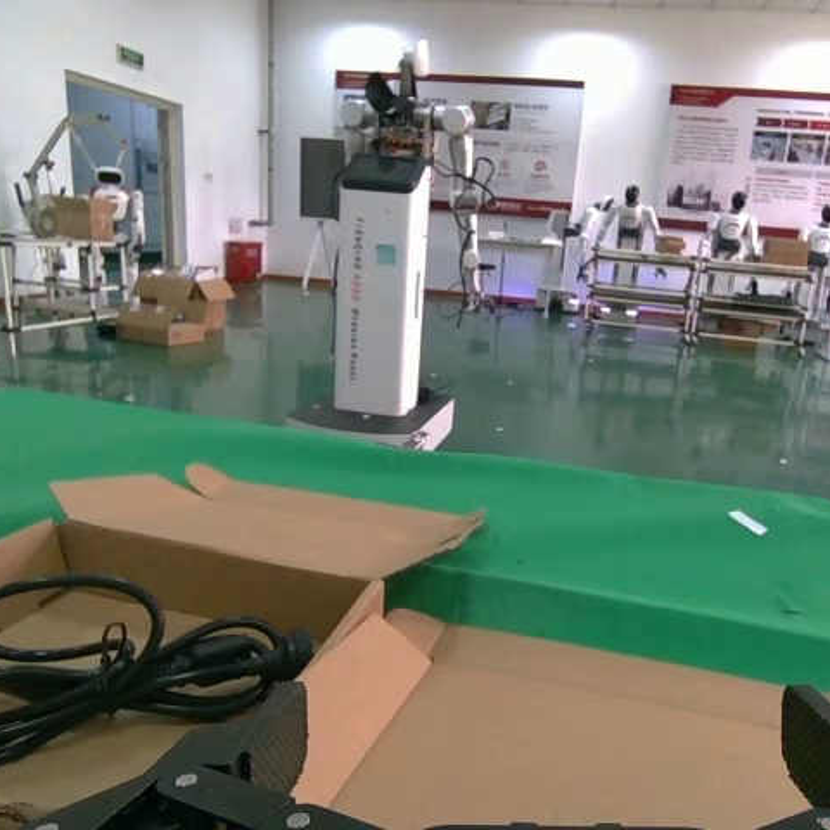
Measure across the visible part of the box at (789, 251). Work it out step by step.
Physical size ≈ 35.8 cm
Edge pixels: (764, 249), (807, 254)
Size in the image = √((807 - 764)² + (254 - 249)²) = 43 px
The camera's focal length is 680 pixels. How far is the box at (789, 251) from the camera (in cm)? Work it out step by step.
Depth = focal length × physical size / size in the image = 680 × 35.8 / 43 = 566.1 cm
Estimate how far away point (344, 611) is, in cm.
43.8
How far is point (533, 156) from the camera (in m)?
6.410
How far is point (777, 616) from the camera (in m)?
0.509
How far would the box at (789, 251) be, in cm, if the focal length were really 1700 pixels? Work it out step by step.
Depth = focal length × physical size / size in the image = 1700 × 35.8 / 43 = 1415.3 cm
